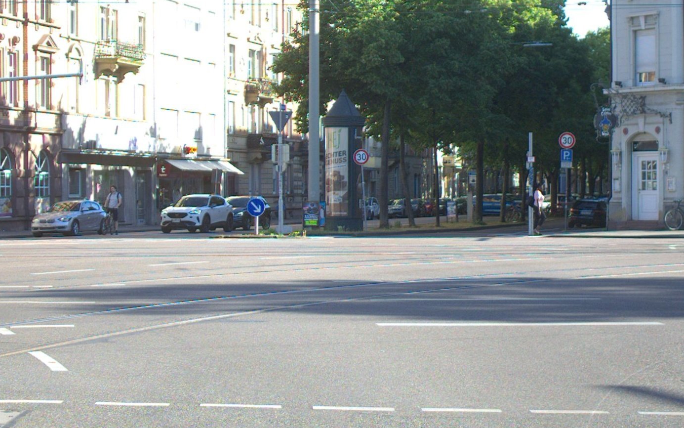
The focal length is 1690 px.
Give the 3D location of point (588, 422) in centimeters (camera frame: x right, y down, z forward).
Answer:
(153, 128, 1053)

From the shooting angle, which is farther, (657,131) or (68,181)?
(68,181)

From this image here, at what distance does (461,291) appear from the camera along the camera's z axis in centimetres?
2196

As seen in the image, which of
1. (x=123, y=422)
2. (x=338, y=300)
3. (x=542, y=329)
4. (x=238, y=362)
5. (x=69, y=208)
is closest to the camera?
(x=123, y=422)

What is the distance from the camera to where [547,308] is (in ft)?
63.5

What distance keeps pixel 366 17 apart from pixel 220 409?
57242mm

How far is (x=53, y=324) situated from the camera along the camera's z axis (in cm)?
1680

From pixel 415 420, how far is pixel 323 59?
58107 millimetres

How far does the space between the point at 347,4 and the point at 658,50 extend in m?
14.2

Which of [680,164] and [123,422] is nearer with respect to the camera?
[123,422]

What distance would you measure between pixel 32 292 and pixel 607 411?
11508mm

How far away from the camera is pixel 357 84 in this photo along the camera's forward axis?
71110 mm

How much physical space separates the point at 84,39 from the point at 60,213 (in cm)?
1411

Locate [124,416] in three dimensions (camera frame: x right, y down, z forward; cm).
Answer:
(-134, 124, 1043)

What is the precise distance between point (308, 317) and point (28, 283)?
23.2 feet

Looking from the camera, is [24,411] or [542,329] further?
[542,329]

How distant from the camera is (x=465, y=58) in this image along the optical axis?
226 ft

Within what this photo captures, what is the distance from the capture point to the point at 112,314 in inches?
718

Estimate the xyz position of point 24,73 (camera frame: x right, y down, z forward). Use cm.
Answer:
(-1356, -594, 7213)

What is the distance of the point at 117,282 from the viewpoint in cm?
2362

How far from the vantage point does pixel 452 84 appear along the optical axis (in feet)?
225

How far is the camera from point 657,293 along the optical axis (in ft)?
70.7

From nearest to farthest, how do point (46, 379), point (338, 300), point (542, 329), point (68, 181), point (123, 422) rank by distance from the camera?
point (123, 422)
point (46, 379)
point (542, 329)
point (338, 300)
point (68, 181)
